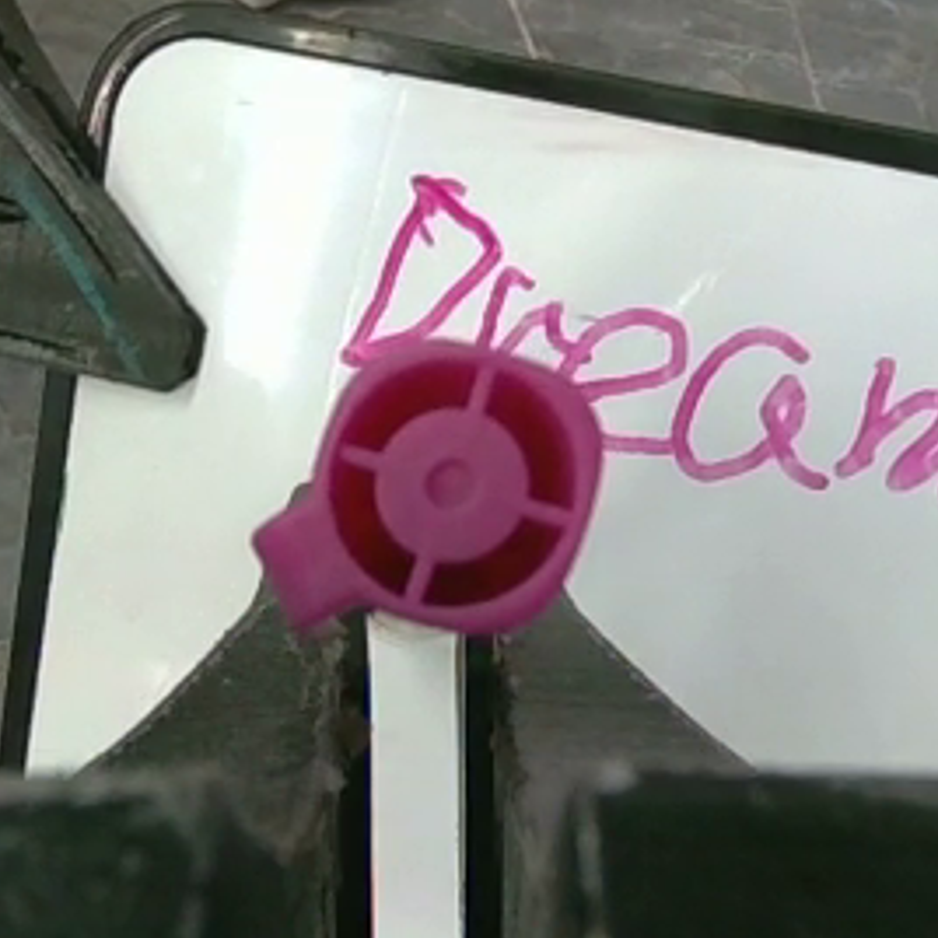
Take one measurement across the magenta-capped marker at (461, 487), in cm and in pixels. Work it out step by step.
Physical size: about 1.6 cm
Endpoints: (312, 481), (591, 493)
Size in pixels = sqrt((591 - 312)^2 + (493 - 481)^2) = 279 px
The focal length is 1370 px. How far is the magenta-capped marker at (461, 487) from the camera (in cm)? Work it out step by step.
Depth = focal length * physical size / size in pixels = 1370 * 1.6 / 279 = 7.9 cm
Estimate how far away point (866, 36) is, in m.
0.401
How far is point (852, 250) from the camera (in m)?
0.191
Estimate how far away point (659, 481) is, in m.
0.202
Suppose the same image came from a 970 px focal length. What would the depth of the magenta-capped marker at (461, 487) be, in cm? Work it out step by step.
Depth = focal length * physical size / size in pixels = 970 * 1.6 / 279 = 5.6 cm
